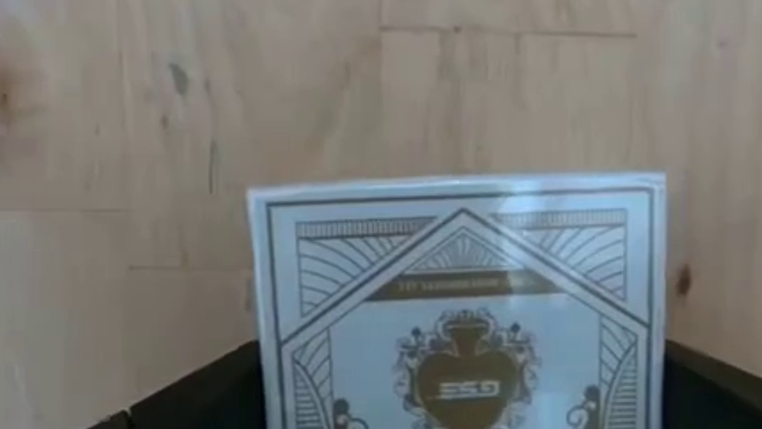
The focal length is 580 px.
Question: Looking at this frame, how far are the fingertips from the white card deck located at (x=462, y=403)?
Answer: 17 millimetres

